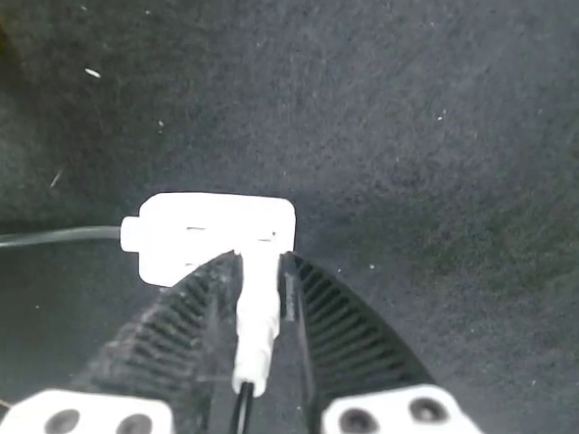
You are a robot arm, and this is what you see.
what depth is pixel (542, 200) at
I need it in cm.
~14.3 centimetres

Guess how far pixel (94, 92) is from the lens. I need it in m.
~0.133 metres

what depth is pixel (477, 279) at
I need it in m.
~0.159 metres

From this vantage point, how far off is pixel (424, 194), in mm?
~144 millimetres

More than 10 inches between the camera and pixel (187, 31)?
no

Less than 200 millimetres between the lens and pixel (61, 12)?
yes

